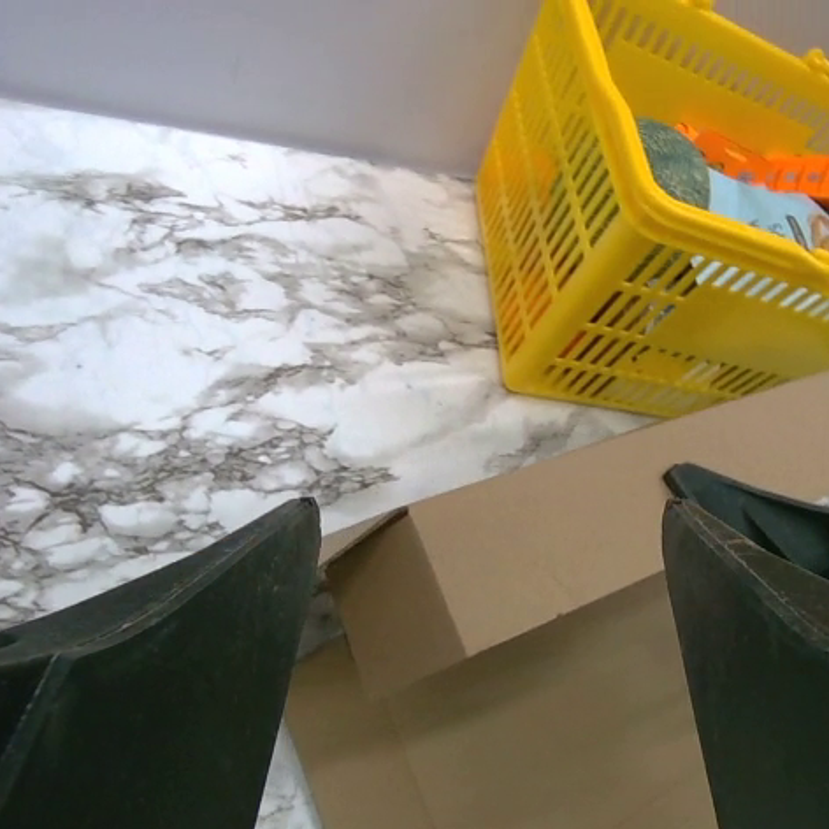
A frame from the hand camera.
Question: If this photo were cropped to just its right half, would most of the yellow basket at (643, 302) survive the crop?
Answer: yes

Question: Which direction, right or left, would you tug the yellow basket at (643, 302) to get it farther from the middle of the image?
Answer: right

